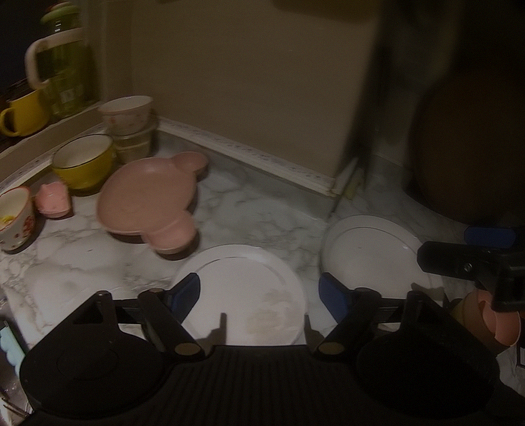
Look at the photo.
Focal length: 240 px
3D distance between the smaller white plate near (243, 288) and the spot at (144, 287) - 12 centimetres.
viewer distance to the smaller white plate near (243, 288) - 30 centimetres.
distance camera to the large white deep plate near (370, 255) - 36 centimetres.
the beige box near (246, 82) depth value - 35 centimetres.
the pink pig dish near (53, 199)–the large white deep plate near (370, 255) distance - 57 centimetres.
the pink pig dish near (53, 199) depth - 34 centimetres.
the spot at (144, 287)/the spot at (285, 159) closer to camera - The spot at (144, 287).
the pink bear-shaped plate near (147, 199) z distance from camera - 39 centimetres.
